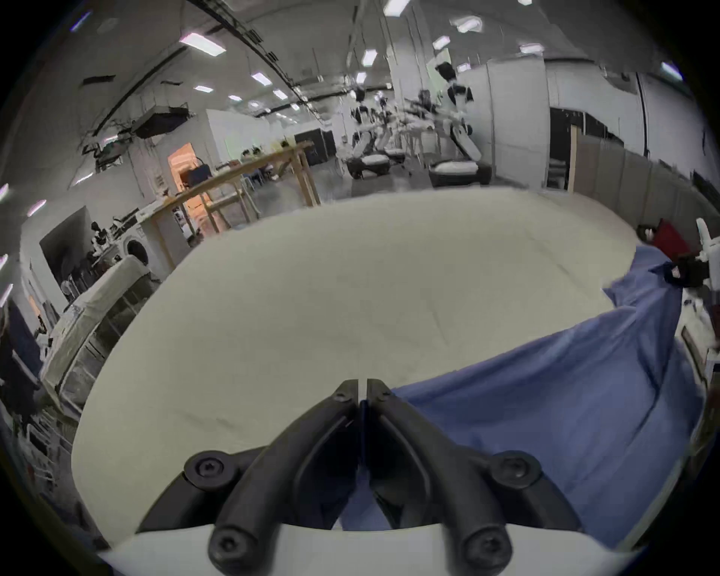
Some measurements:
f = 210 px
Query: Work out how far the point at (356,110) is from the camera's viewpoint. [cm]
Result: Around 254.2 cm.
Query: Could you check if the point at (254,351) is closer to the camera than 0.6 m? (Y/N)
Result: Y.
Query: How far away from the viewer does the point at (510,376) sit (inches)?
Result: Around 6.7 in.
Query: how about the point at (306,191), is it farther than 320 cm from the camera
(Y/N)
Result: N.
